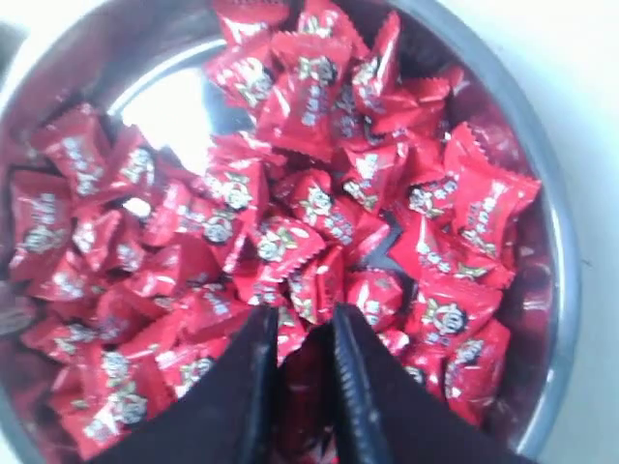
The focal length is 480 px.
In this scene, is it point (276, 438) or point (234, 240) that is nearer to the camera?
point (276, 438)

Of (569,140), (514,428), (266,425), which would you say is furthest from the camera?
(569,140)

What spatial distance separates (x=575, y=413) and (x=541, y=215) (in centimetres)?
9.0

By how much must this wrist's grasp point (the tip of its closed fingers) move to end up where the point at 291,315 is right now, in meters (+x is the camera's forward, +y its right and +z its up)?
(0.067, -0.006, -0.009)

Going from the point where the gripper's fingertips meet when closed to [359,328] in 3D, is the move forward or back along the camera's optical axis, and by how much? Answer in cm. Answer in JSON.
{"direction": "back", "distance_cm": 1.9}

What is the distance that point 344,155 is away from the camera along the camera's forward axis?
0.185m

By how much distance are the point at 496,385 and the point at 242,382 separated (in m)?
0.121

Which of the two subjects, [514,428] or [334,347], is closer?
[334,347]

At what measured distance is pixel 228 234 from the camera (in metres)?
0.195

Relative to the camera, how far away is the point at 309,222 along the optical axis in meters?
0.191

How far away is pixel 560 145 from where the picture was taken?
0.189 meters

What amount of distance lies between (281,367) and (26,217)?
0.504 feet

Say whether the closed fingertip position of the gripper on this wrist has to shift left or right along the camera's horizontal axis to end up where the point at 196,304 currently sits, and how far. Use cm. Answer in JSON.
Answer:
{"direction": "left", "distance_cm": 4.1}

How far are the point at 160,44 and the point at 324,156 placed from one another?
8.7 centimetres

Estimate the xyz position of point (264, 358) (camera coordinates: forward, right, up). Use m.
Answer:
(0.089, -0.008, -0.027)

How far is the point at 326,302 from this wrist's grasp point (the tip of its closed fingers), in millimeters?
64

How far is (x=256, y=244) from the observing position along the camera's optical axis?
0.191 meters

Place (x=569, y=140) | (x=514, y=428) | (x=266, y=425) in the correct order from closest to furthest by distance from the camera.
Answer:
(x=266, y=425) < (x=514, y=428) < (x=569, y=140)

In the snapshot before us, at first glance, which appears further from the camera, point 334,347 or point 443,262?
point 443,262

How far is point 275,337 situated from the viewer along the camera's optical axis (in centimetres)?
10.0

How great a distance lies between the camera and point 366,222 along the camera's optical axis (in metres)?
0.188

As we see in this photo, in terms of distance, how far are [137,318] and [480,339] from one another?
5.41 inches

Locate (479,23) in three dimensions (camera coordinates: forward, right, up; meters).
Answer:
(0.193, 0.069, 0.076)

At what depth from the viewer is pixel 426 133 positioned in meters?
0.180

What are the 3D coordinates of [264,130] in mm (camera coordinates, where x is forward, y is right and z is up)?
(180, -16, 31)

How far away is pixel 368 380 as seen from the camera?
3.20 inches

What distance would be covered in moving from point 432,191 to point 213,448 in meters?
0.140
